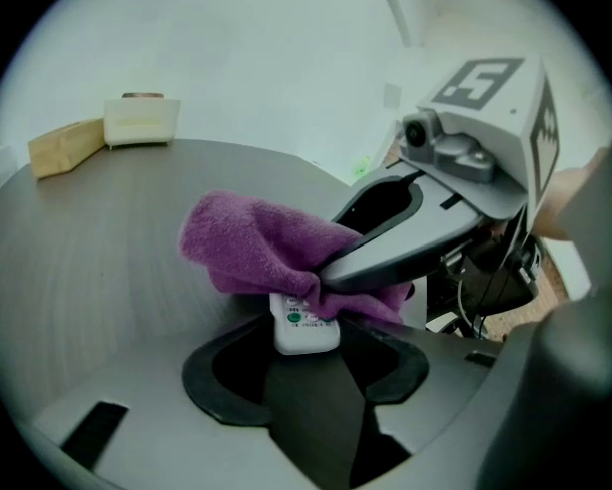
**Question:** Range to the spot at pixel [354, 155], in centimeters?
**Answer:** 120.5 centimeters

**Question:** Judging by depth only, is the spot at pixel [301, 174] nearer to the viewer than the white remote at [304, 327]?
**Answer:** no

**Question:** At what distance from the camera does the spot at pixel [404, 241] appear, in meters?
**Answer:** 0.084 meters

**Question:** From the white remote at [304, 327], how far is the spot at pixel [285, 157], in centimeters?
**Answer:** 72.9 centimeters

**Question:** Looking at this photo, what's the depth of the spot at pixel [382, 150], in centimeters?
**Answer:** 126.1 centimeters

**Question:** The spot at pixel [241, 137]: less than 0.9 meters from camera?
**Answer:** yes

